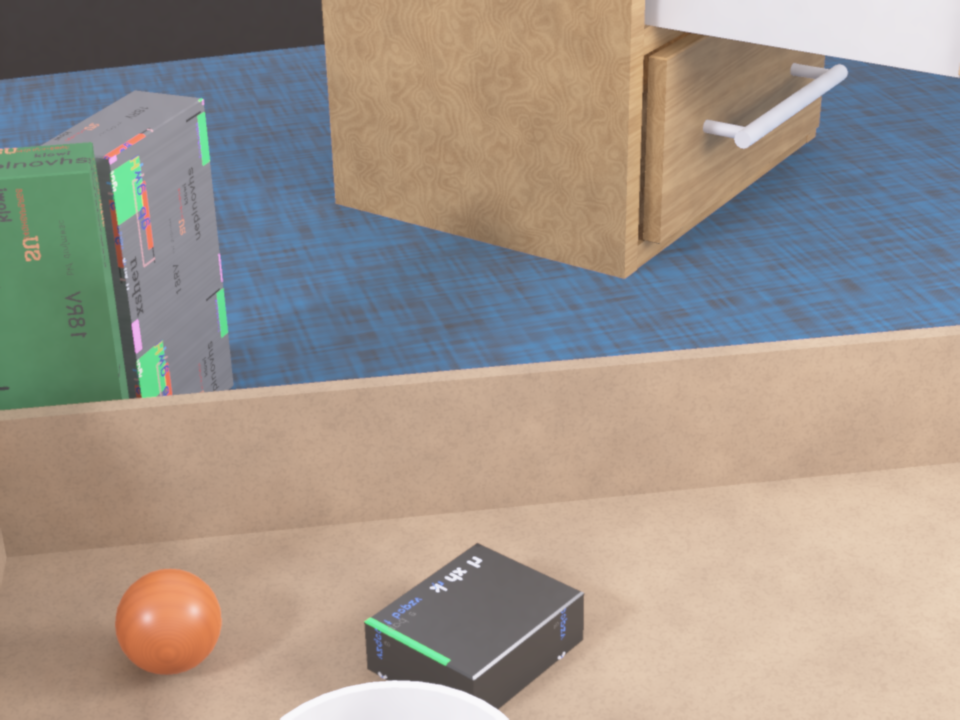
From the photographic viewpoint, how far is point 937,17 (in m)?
0.839

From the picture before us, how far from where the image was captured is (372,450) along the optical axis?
74.0 centimetres

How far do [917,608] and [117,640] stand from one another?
342 mm

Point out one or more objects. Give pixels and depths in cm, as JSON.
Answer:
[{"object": "ball", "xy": [168, 621], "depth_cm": 63.8}]

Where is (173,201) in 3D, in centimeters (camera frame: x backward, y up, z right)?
(-79.1, 7.8, -15.1)

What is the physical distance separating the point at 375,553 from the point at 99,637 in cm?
12.8

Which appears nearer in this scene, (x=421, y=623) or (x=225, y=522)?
(x=421, y=623)

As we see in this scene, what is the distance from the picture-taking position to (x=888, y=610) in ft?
2.267

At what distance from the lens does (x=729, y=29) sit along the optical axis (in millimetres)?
909

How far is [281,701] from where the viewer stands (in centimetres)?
64.7

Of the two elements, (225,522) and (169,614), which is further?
(225,522)

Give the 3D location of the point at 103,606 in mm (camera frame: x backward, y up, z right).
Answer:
(-704, -108, -165)

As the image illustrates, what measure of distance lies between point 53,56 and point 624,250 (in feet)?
10.660

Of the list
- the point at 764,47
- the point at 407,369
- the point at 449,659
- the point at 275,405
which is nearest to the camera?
the point at 449,659

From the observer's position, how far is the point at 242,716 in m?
0.639

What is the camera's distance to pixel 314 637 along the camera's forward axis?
682 mm

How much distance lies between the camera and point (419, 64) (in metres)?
1.013

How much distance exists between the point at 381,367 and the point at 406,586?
209 millimetres
